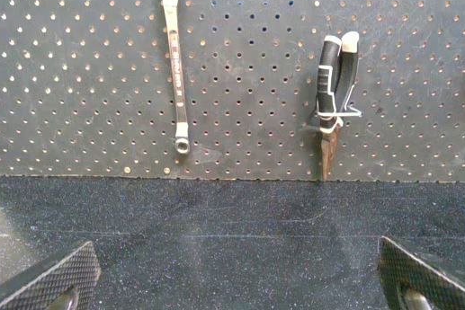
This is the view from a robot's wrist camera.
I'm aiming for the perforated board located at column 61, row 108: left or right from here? left
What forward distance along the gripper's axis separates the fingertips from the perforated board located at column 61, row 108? 9.8 inches
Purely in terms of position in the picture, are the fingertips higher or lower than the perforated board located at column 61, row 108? lower
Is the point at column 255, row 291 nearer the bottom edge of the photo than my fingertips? yes
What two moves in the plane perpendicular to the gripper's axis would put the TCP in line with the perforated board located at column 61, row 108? left: 8.6 inches / down: 1.5 inches
